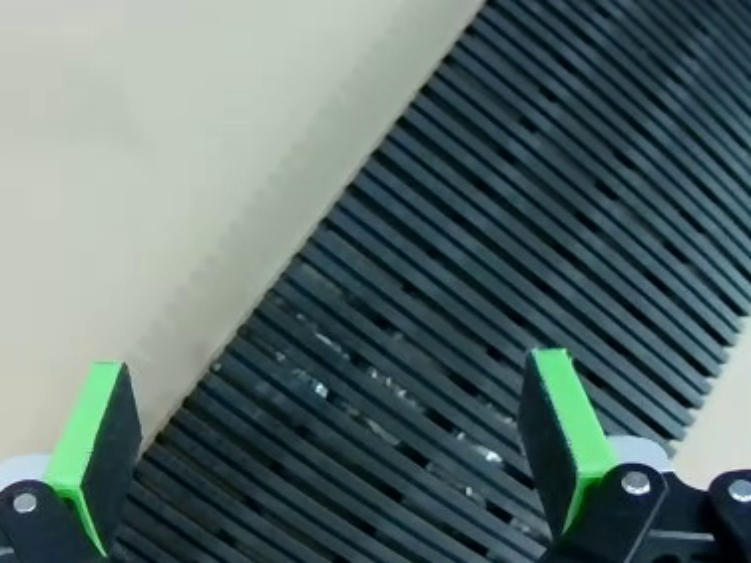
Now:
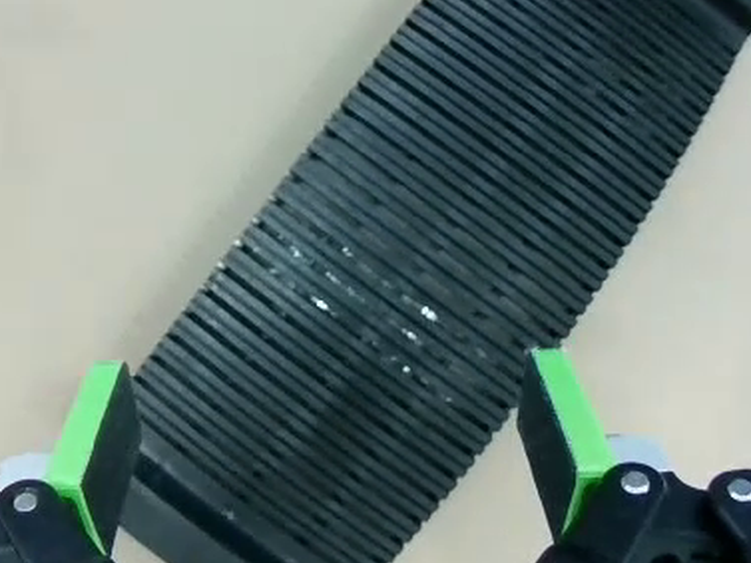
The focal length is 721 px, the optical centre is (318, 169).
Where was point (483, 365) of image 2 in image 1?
hidden
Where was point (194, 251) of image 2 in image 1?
[156, 336]
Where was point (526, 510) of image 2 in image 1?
out of view
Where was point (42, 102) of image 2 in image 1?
out of view
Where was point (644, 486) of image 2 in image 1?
on the gripper
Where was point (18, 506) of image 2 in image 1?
on the gripper
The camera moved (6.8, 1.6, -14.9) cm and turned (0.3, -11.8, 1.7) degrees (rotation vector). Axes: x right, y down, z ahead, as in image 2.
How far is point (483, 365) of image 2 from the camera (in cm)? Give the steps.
In image 1: hidden, so can't triangulate
Depth by eye ≈ 37.2 cm
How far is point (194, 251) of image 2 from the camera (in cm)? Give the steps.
In image 1: (156, 336)
Lens distortion: small
Corrected for the turn = (156, 336) rotated by (-0.3, 11.8, -1.7) degrees = (312, 338)
Shift in x = 312 - 194 = 118 px
Pixels from centre = 312 - 318 = -6 px
Depth = (focal length × move right - pixels from centre × move ahead) / shift = (721 × 6.8 - (-6) × (-14.9)) / 118 = (4902.8 - 89.4) / 118 = 4813.4 / 118 = 40.8 cm
